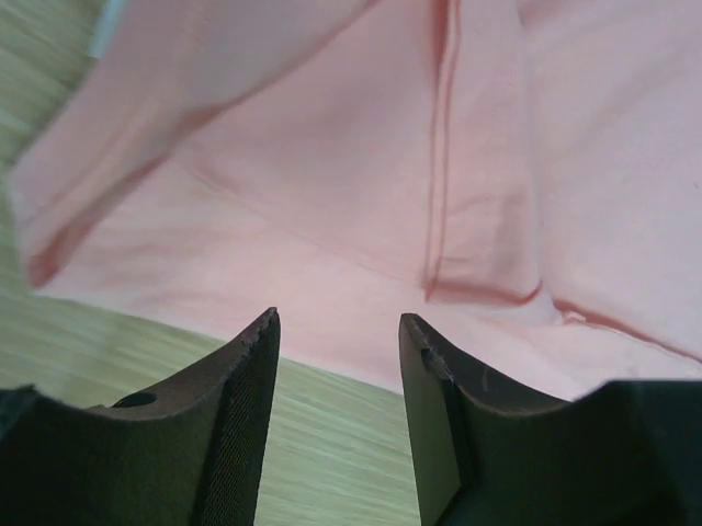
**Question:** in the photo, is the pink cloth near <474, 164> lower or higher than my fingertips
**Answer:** higher

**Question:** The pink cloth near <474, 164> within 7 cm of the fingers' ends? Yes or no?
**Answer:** no

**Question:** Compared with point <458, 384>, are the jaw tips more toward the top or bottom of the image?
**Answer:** top

